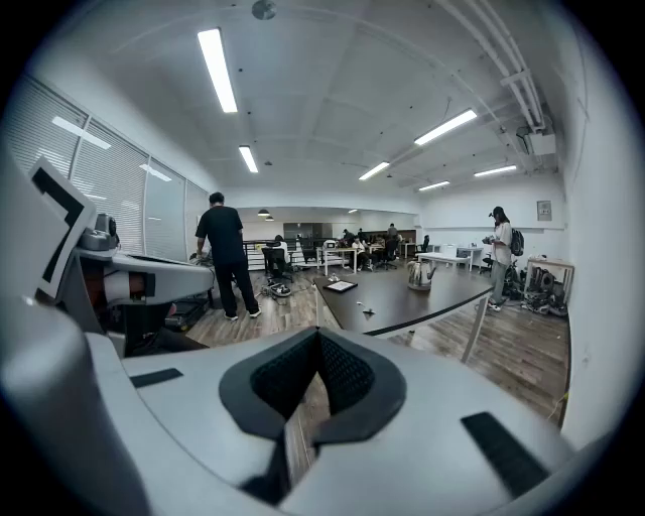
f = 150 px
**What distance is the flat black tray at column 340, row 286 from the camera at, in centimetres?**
Somewhere near 100.3 centimetres.

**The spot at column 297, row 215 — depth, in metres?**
It's roughly 6.219 metres from the lens.

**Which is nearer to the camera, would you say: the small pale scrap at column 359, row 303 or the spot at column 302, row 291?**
I'd say the small pale scrap at column 359, row 303.

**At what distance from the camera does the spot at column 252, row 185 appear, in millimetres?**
It's 4450 millimetres away.

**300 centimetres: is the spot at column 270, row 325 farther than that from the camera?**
no

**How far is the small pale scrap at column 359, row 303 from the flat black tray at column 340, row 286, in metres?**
Close to 0.261 metres.

